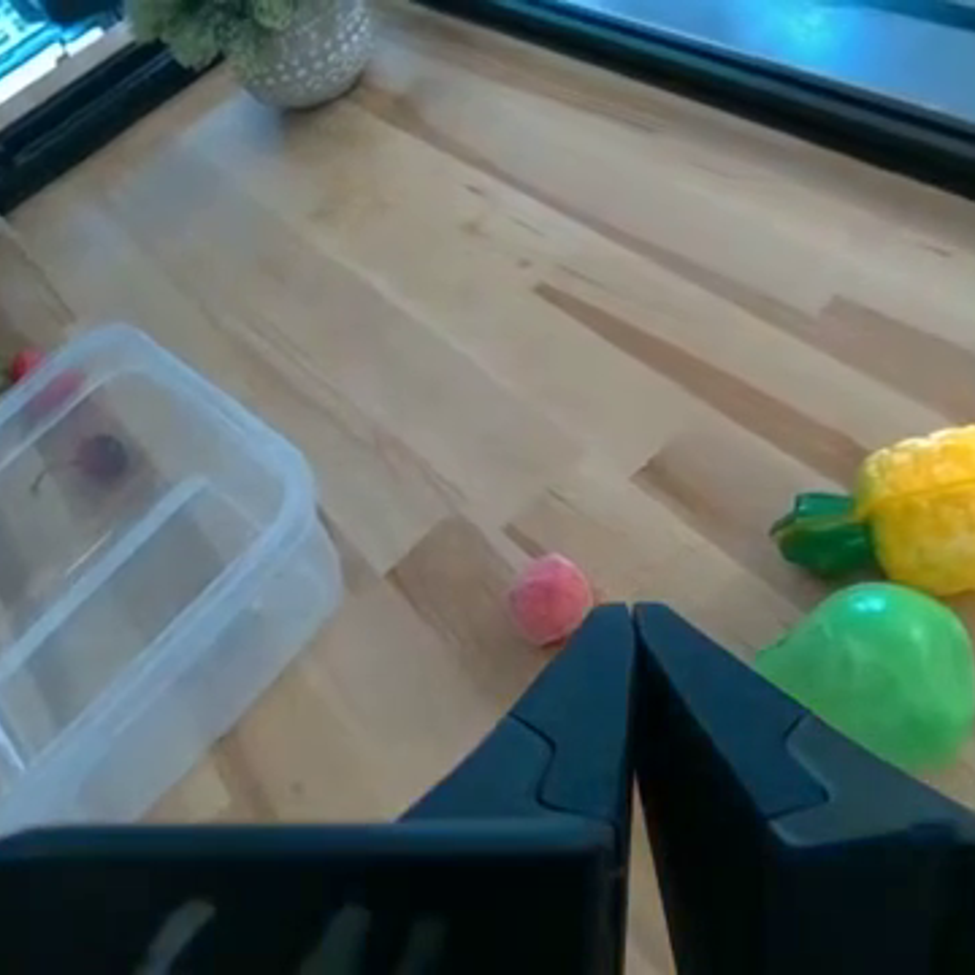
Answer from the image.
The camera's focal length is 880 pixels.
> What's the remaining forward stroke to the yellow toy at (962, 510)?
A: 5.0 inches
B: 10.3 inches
A
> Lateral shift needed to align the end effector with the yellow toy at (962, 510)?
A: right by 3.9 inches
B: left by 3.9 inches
A
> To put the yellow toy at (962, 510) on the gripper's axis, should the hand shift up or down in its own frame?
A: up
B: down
B
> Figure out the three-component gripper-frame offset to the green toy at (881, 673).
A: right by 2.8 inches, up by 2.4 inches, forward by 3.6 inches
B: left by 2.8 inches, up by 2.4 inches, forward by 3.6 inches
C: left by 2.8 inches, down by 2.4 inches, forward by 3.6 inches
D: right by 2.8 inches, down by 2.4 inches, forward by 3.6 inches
D
